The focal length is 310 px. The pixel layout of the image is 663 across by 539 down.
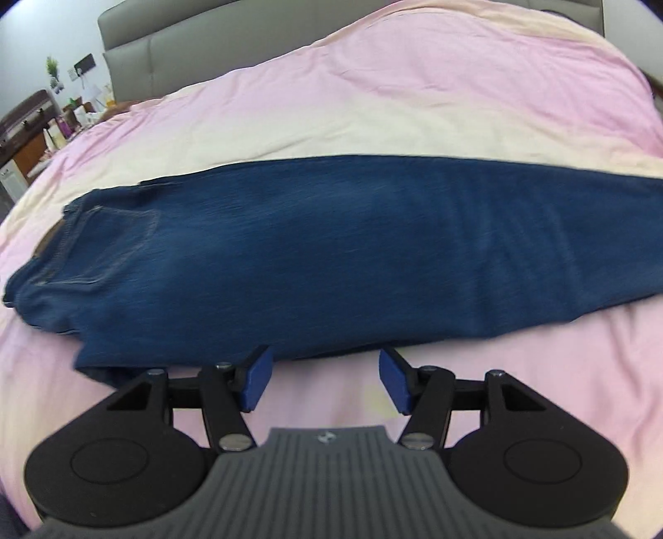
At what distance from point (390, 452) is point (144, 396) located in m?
0.071

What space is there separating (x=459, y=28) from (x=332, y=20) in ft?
1.222

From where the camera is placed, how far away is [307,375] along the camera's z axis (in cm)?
19.7

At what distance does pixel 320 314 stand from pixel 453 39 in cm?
60.0

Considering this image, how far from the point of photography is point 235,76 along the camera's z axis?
22.86 inches

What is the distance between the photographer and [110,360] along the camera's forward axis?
15.3 centimetres

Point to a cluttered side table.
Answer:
(37, 137)

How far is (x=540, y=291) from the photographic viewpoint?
0.202 meters

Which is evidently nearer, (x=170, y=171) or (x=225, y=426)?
(x=225, y=426)

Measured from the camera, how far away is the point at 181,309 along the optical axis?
173 millimetres

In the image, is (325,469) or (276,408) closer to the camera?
(325,469)

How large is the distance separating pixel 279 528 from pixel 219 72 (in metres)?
1.053

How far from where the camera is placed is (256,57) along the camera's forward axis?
0.728 meters

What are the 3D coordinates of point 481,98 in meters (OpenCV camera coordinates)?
(0.234, -0.277, 0.377)

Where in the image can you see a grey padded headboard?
(186, 54)

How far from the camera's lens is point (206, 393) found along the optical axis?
78 mm

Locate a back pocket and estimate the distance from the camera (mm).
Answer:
[111,245], 222 mm

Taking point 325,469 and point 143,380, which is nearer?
point 325,469

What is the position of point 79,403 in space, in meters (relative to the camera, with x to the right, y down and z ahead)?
(-0.212, 0.106, 0.183)

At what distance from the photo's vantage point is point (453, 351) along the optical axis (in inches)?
7.53
